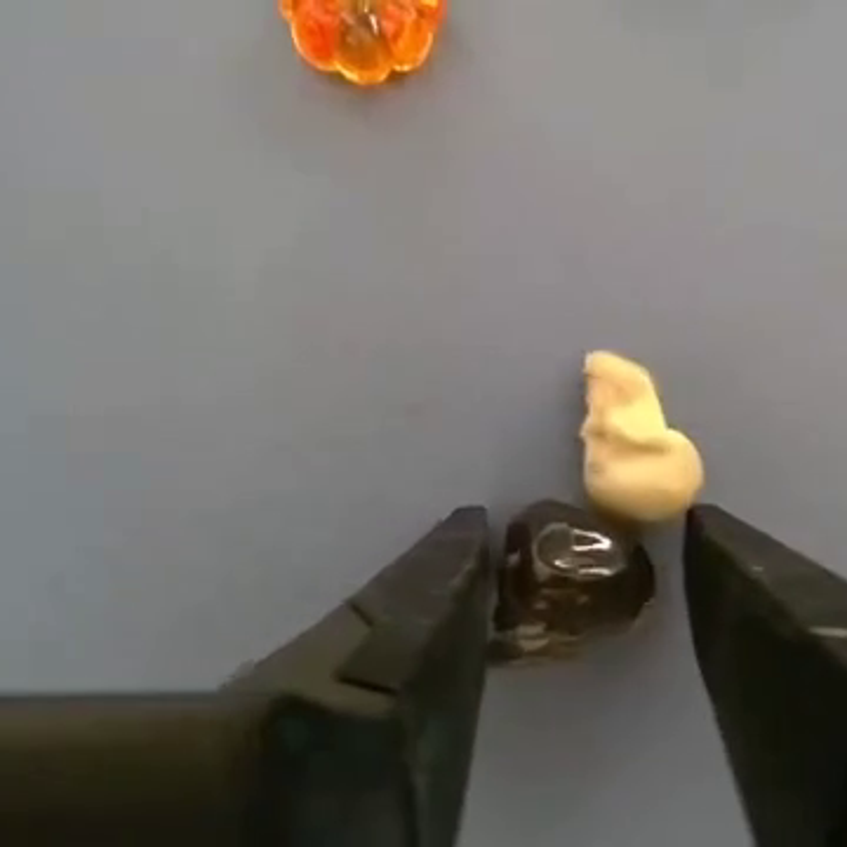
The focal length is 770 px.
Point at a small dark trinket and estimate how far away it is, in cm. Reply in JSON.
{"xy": [577, 568], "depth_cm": 9.8}
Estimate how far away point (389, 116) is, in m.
0.115
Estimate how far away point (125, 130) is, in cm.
11.1
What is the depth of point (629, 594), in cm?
10.0
